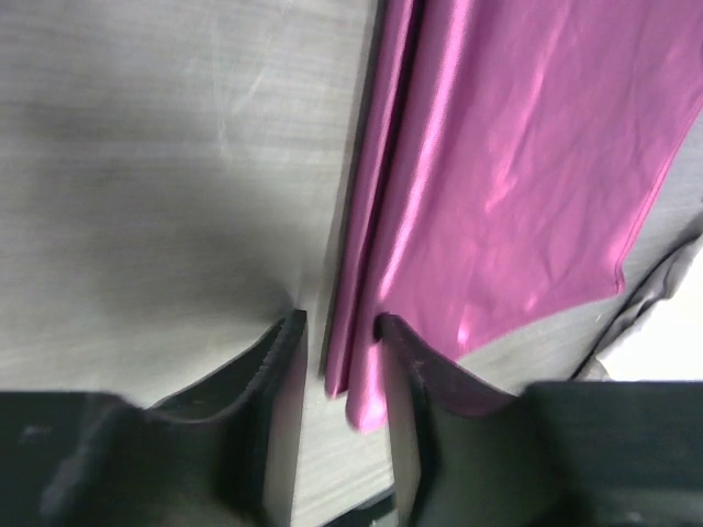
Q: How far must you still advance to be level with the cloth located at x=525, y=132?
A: The cloth located at x=525, y=132: 7 cm.
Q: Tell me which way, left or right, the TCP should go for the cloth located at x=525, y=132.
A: I'd say right.
